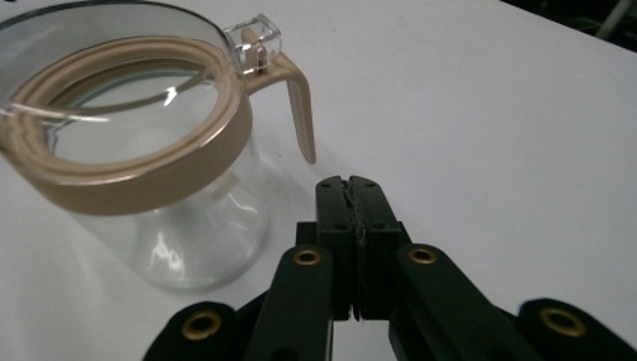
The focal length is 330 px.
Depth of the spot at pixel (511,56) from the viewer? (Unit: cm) about 29 cm
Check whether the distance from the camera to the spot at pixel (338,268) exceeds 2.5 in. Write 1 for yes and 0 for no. 1
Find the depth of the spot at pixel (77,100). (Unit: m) about 0.12 m
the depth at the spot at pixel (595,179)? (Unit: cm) about 21 cm
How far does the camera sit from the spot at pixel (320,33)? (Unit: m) about 0.31 m
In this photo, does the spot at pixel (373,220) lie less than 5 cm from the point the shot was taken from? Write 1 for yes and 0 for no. 0
